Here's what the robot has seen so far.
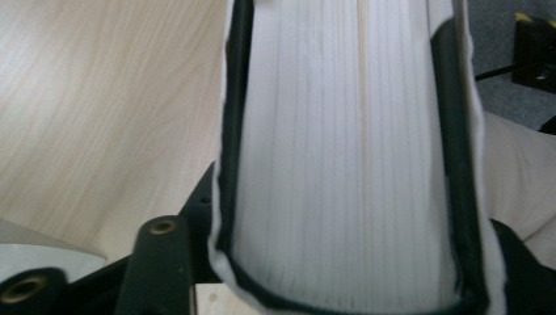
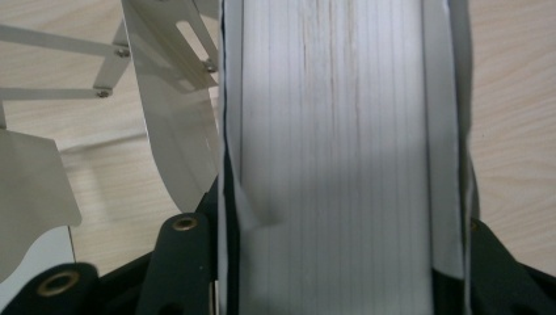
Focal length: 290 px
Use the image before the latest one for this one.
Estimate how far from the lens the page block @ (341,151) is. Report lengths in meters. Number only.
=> 0.077
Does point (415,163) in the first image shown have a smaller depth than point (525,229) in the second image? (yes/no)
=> yes
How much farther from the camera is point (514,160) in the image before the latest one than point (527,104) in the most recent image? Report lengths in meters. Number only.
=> 0.059
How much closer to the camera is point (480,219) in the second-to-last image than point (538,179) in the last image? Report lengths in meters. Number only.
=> 0.198
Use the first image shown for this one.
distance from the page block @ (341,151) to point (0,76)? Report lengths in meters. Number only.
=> 0.372
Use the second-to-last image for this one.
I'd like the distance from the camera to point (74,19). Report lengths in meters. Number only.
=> 0.311
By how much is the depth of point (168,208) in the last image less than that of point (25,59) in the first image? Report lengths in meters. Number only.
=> 0.039
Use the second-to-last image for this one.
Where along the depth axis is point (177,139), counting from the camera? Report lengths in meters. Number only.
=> 0.270
